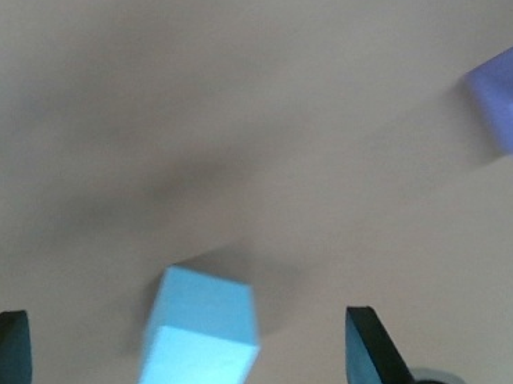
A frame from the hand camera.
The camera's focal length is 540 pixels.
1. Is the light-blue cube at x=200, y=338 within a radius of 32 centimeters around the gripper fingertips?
Yep.
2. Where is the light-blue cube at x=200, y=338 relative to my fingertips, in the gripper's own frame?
Left 0.2 centimeters, down 9.1 centimeters and forward 15.4 centimeters.
